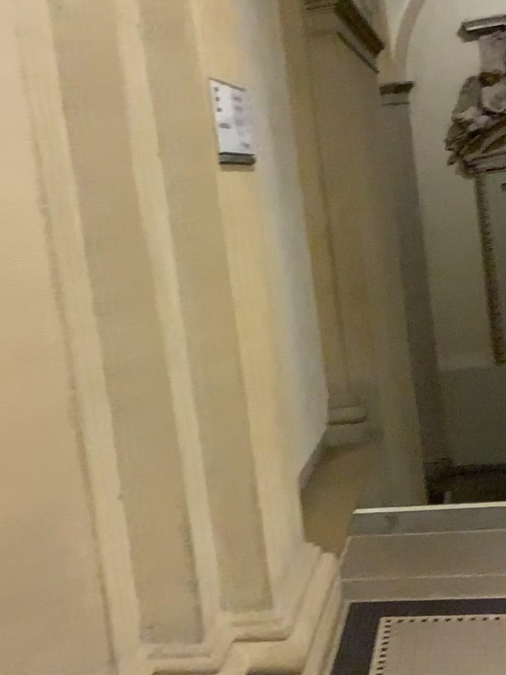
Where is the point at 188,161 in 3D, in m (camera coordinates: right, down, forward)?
(-0.18, -0.51, 2.71)

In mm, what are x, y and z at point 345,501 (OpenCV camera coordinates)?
(454, 801, 4705)

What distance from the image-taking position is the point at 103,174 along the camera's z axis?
253 centimetres

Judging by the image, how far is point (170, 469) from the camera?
8.71 feet

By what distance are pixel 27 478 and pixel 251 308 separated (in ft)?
2.77

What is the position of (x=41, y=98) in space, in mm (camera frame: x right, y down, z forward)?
(-536, -605, 2393)

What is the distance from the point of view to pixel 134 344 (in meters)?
2.58

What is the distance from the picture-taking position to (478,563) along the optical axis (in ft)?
11.7

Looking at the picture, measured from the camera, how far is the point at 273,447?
3.13 m

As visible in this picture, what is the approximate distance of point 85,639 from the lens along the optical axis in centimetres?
254

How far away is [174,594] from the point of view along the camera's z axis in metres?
2.73

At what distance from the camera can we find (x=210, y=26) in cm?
288

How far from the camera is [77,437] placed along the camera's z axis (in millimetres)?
2470
